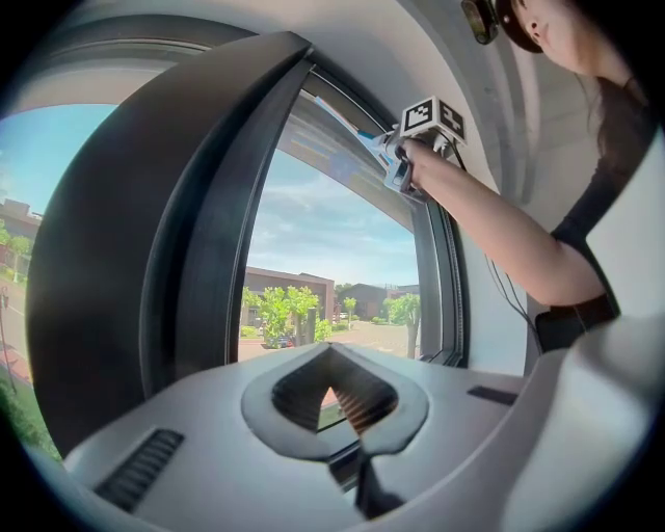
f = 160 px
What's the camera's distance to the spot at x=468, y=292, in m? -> 0.551
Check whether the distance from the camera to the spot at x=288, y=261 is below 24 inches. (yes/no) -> yes
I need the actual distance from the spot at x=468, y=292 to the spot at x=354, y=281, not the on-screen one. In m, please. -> 0.534
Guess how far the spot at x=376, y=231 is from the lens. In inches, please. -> 22.4
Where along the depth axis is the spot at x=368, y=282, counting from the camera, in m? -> 0.512
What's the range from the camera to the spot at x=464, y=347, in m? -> 0.503
